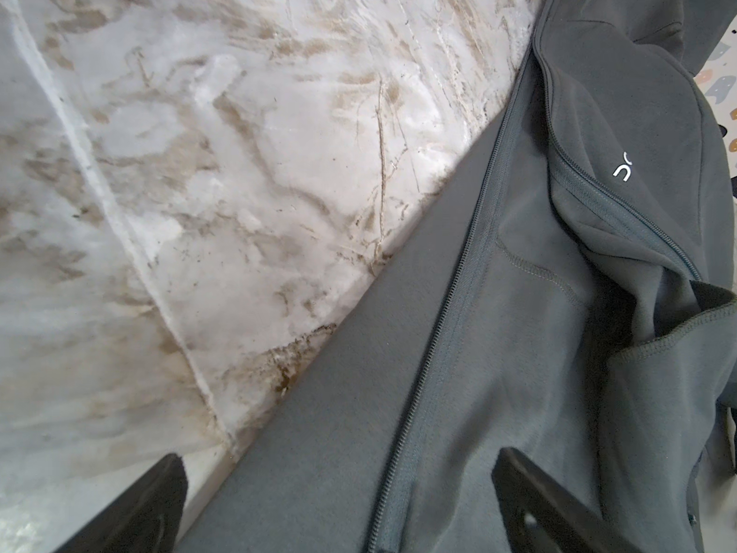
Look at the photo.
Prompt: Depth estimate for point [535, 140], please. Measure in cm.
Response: About 25.6 centimetres.

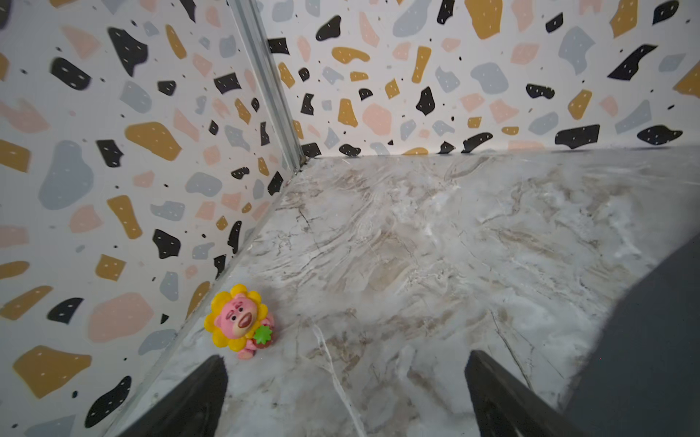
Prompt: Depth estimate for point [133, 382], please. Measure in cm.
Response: About 30.2 centimetres.

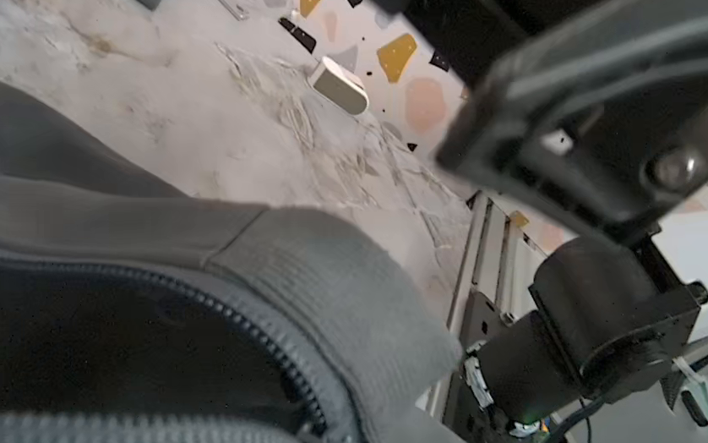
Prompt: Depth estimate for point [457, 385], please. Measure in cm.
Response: About 40.9 centimetres.

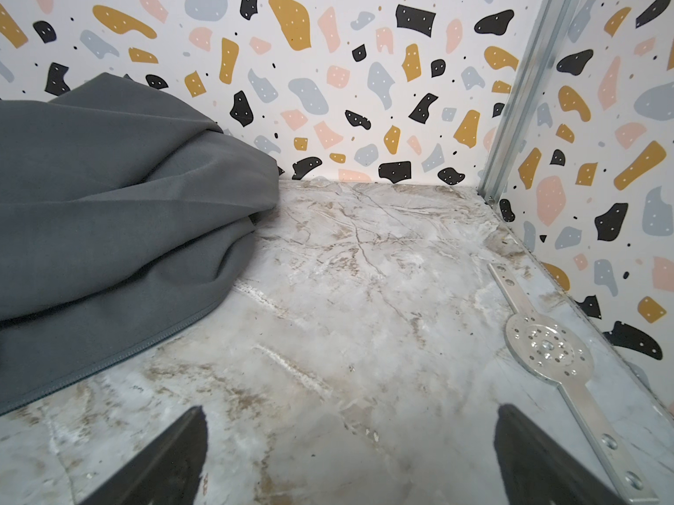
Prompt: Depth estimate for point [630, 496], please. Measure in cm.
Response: About 16.2 centimetres.

